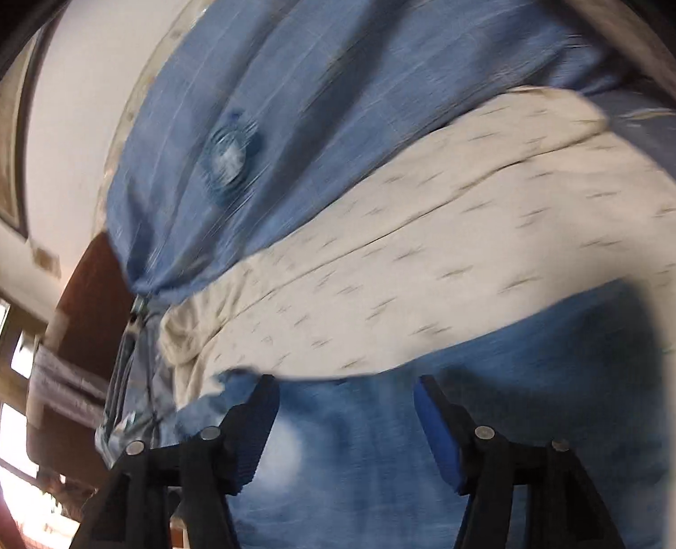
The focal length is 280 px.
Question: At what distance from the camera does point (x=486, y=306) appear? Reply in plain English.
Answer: Its depth is about 6.1 in.

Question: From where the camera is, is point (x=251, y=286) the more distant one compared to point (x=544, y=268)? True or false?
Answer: True.

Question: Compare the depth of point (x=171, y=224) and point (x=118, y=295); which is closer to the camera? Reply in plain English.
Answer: Looks like point (x=171, y=224).

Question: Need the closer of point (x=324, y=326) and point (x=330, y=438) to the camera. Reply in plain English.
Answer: It looks like point (x=330, y=438) is nearer.

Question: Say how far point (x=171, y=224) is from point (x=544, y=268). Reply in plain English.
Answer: 25.7 in or so.

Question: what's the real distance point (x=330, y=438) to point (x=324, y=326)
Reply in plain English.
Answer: About 4.5 in, straight-line.

